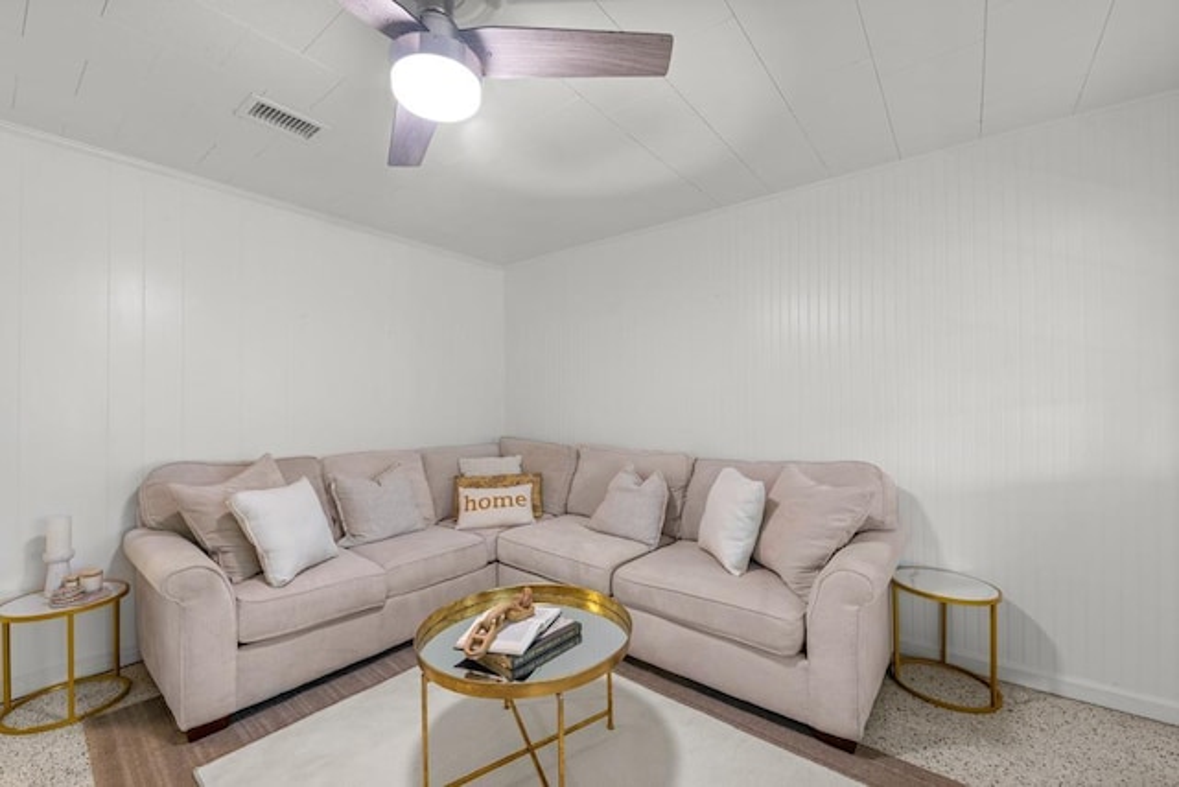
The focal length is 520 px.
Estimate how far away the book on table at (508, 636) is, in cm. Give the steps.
Edge pixels: (455, 643), (557, 620)
Actual size: about 34.8 cm
Apparent size = sqrt((557 - 455)^2 + (643 - 620)^2) = 105 px
Distance = focal length * actual size / apparent size = 520 * 34.8 / 105 = 172.3 cm
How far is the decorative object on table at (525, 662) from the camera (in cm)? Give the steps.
Edge pixels: (467, 669), (580, 622)
Actual size: about 39.2 cm
Apparent size = sqrt((580 - 467)^2 + (669 - 622)^2) = 122 px
Distance = focal length * actual size / apparent size = 520 * 39.2 / 122 = 167.1 cm
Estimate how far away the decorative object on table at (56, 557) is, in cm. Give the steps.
Edge pixels: (53, 516), (51, 596)
Actual size: about 34.8 cm
Apparent size = sqrt((53 - 51)^2 + (596 - 516)^2) = 80 px
Distance = focal length * actual size / apparent size = 520 * 34.8 / 80 = 226.2 cm
